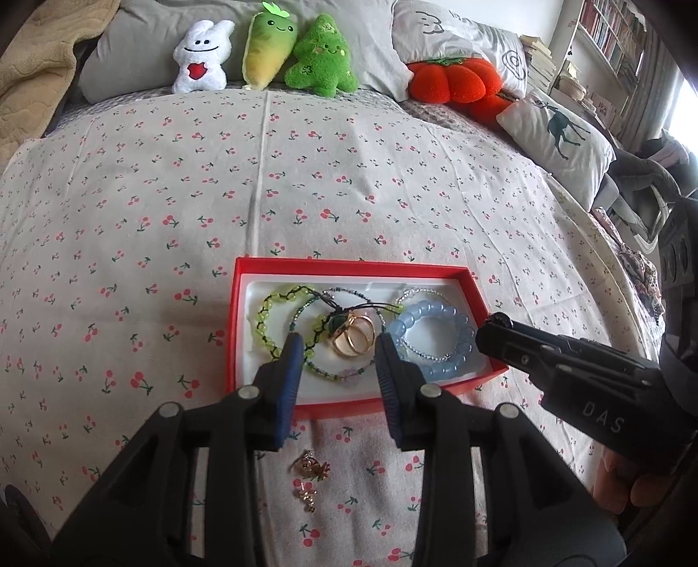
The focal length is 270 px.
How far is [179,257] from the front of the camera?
198mm

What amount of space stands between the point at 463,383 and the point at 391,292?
0.271ft

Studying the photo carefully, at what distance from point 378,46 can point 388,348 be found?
28.36 inches

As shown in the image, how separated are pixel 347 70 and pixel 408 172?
31.6cm

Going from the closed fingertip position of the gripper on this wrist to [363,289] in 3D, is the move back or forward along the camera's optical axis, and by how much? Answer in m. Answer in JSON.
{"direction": "forward", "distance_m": 0.055}

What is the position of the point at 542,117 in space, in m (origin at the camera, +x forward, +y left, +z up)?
(0.522, -0.616, 0.474)

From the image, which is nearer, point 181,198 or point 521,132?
point 181,198

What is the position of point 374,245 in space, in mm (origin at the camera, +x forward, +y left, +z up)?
(254, -36, 28)

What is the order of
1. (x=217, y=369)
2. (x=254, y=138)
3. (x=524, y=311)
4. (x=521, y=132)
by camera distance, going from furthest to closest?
(x=521, y=132), (x=254, y=138), (x=524, y=311), (x=217, y=369)

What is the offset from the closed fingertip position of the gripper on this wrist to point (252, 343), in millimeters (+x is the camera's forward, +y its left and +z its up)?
(14, 48, -4)

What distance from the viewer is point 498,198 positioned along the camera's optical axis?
39.4 cm

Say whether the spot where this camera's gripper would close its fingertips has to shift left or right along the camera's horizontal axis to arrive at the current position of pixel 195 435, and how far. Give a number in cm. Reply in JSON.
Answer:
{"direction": "left", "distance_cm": 4.2}

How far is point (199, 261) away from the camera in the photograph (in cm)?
20.1

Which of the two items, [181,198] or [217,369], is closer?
[217,369]

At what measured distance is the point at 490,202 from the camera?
0.385 meters

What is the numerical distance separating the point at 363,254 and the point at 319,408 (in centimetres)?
15.9

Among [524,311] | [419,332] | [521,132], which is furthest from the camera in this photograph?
[521,132]

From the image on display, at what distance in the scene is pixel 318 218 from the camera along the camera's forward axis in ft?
0.828

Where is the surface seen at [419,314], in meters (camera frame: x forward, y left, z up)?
(0.179, -0.057, -0.027)

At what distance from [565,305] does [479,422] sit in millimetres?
360

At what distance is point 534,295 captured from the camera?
27.8cm

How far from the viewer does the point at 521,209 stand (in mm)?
402

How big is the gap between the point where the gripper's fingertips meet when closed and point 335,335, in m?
0.028

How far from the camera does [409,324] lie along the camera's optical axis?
17.2 centimetres

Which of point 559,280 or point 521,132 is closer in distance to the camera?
point 559,280

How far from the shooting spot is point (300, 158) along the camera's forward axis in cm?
30.8

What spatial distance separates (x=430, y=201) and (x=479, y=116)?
588 mm
